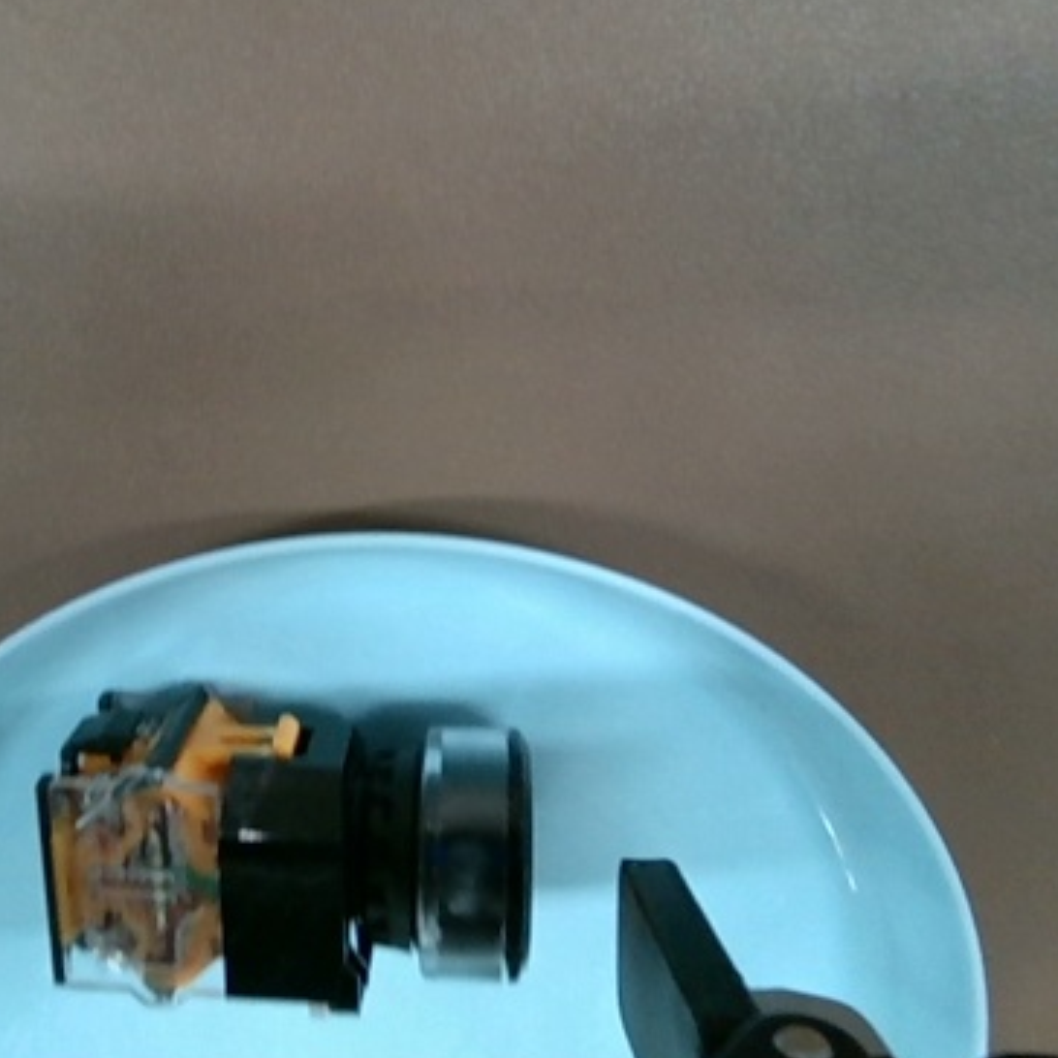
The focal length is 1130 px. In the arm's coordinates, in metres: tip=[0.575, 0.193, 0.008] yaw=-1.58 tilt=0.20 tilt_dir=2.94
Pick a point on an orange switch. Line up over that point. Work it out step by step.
Orange switch: pixel (283, 870)
Where the gripper would land: (292, 885)
Offset right in the image ≈ 0.001 m
Offset up in the image ≈ 0.014 m
Image right, in the arm's axes = (cos(yaw), sin(yaw)) = (cos(-1.58), sin(-1.58)) = (-0.009, -1.000)
Image up, in the arm's axes = (-sin(yaw), cos(yaw)) = (1.000, -0.009)
Move = offset right × image right + offset up × image up = 0.001 × (-0.009, -1.000) + 0.014 × (1.000, -0.009) = (0.014, -0.001) m
Target = tip + move = (0.575, 0.193) + (0.014, -0.001) = (0.589, 0.192) m
Distance to move = √(0.014² + (-0.001)²) = 0.014 m
Lined up already (within 0.02 m)? 0.014 < 0.02, so yes
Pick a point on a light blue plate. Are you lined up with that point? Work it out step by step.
Light blue plate: pixel (733, 710)
Where the gripper would land: (292, 885)
Offset right in the image ≈ 0.066 m
Offset up in the image ≈ 0.022 m
Image right, in the arm's axes = (cos(yaw), sin(yaw)) = (cos(-1.58), sin(-1.58)) = (-0.009, -1.000)
Image up, in the arm's axes = (-sin(yaw), cos(yaw)) = (1.000, -0.009)
Move = offset right × image right + offset up × image up = 0.066 × (-0.009, -1.000) + 0.022 × (1.000, -0.009) = (0.021, -0.066) m
Target = tip + move = (0.575, 0.193) + (0.021, -0.066) = (0.596, 0.127) m
Distance to move = √(0.021² + (-0.066)²) = 0.069 m
Lined up (within 0.02 m)? 0.069 ≥ 0.02, so no
